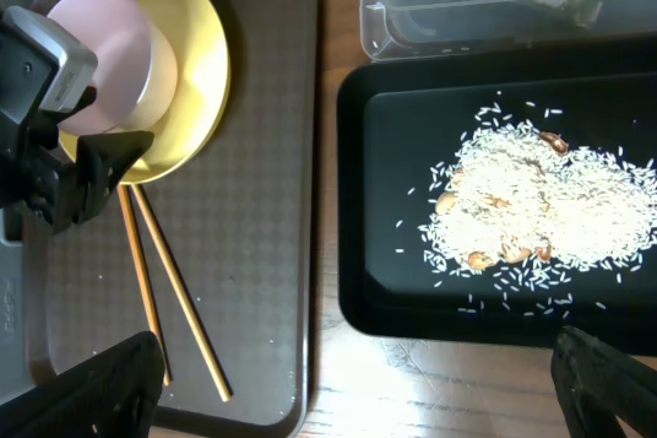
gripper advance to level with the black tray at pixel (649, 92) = 7.8 in.
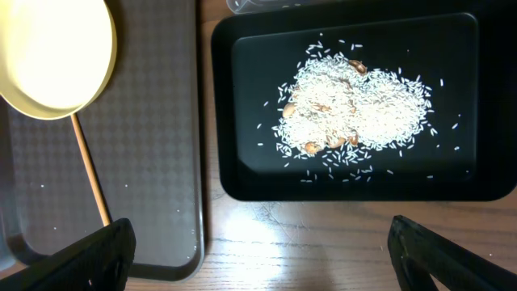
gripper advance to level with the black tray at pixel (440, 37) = 8.2 in.
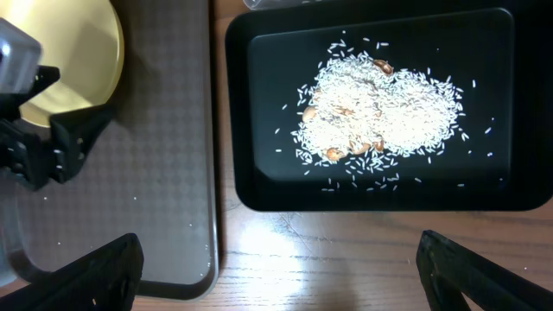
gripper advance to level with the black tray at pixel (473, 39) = 8.1 in.
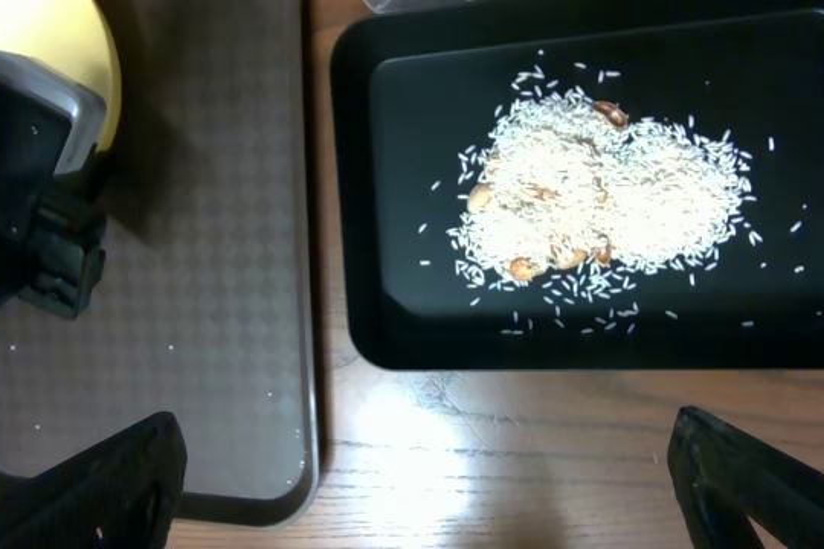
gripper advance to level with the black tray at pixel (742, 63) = 8.2 in.
